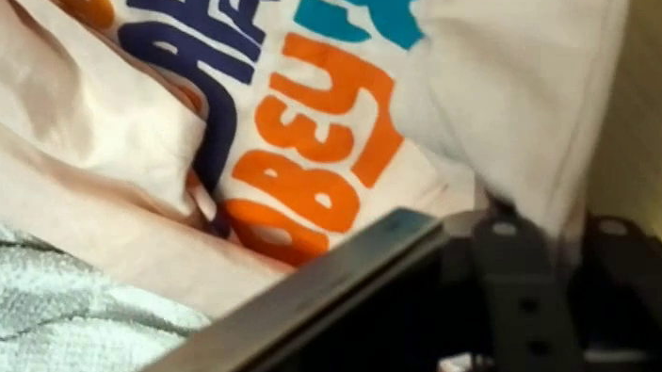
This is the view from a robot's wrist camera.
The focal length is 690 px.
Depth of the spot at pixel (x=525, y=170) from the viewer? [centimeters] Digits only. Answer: 13
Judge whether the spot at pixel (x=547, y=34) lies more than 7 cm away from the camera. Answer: yep
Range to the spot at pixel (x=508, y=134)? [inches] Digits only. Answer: 5
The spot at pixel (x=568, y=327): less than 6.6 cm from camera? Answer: nope
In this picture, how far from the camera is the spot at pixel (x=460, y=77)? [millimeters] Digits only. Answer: 140
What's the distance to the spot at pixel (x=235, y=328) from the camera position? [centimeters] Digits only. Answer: 10
